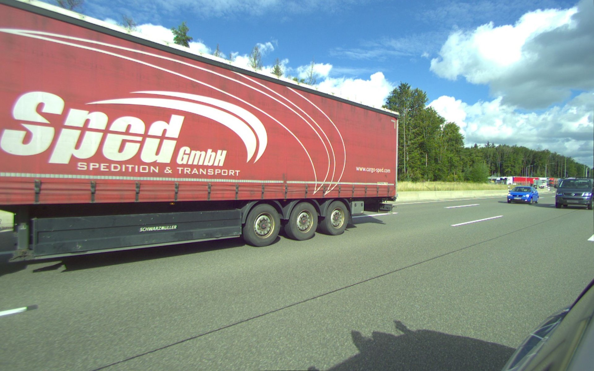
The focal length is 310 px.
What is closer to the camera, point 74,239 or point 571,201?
point 74,239

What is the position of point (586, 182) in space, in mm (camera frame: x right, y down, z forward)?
(21193, 47, 22204)

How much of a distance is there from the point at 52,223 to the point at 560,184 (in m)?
27.8

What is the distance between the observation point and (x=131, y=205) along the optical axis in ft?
18.5

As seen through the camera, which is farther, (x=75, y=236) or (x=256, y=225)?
(x=256, y=225)

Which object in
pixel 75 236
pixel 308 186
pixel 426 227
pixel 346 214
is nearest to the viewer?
pixel 75 236

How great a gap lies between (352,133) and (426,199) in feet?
67.0

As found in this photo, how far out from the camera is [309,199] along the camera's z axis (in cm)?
885

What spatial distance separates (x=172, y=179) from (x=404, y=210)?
537 inches

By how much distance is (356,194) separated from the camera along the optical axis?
30.6 feet

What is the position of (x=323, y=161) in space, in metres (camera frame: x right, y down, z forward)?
(0.84, -0.53, 8.41)

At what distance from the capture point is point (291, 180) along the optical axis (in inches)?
307

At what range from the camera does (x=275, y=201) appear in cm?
790

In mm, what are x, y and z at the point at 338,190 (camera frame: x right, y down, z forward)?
(1296, 234, 8788)

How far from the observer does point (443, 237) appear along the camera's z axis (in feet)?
27.9

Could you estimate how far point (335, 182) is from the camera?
8709 millimetres

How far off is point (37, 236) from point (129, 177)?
2.25 m

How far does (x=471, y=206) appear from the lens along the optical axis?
19766mm

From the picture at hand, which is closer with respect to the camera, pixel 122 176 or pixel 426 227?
pixel 122 176

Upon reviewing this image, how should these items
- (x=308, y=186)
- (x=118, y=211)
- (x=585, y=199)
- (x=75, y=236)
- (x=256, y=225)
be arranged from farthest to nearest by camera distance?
1. (x=585, y=199)
2. (x=308, y=186)
3. (x=256, y=225)
4. (x=118, y=211)
5. (x=75, y=236)

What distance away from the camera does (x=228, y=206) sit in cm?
691

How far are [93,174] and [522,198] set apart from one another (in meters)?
29.7

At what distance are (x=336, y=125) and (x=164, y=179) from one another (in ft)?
16.0
